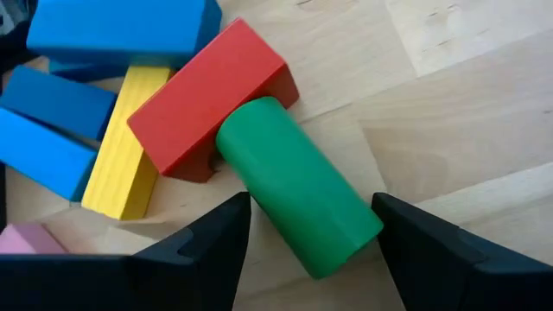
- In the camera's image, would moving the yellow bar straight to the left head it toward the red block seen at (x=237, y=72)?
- no
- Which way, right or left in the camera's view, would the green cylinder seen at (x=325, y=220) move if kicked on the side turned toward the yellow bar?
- right
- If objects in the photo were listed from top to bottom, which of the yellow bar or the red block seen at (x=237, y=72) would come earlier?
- the red block
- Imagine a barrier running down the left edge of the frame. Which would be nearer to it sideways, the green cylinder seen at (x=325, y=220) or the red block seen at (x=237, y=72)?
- the red block
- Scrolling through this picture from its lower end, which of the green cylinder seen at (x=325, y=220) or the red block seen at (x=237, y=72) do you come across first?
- the green cylinder
